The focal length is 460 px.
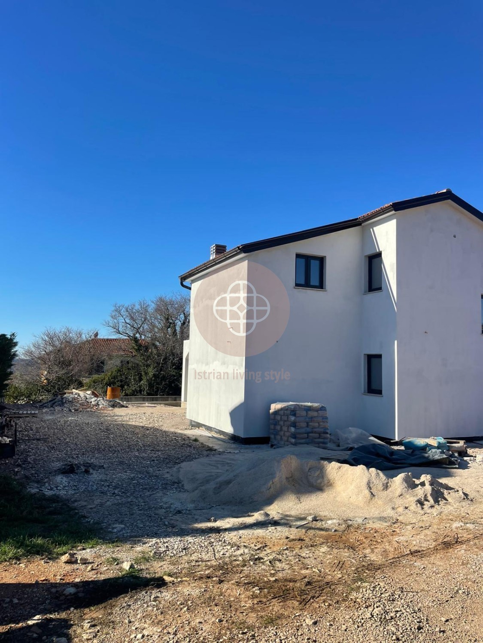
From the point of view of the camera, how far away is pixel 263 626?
3492 millimetres

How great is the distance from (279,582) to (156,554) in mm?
1464

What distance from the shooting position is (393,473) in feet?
27.9

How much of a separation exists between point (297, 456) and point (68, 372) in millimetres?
21941

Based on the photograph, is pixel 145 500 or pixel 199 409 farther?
pixel 199 409

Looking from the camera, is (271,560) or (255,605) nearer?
(255,605)

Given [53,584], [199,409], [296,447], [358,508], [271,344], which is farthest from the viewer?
[199,409]

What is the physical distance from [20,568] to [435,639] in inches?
150

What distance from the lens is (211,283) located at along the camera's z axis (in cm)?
1587

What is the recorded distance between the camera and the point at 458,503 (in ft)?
22.9

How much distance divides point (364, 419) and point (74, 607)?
11261mm

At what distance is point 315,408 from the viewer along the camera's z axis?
11.7 m

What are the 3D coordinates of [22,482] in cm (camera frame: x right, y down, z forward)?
(-379, 279, 791)

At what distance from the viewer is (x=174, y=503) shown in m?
7.09

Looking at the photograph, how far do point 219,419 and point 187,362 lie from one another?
1066 cm

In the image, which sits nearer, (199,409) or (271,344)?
(271,344)

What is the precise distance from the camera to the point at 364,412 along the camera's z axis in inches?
545

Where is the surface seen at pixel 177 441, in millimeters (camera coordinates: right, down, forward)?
(-1826, 3426, 13086)

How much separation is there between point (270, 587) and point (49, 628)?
185 centimetres

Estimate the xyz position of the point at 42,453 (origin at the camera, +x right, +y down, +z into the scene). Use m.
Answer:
(-4.56, 3.03, 10.52)

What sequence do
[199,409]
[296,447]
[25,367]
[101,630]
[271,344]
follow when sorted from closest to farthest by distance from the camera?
[101,630] < [296,447] < [271,344] < [199,409] < [25,367]

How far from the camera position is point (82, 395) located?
76.8ft

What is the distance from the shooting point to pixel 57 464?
9.45m
